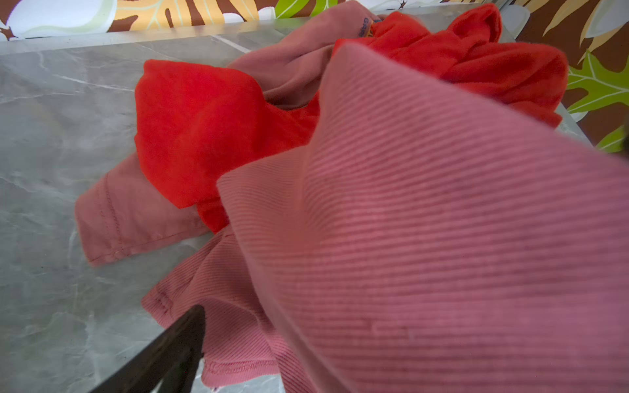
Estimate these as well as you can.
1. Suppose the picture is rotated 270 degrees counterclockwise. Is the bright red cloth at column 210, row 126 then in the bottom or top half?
top
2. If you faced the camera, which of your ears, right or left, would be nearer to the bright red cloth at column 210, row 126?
right
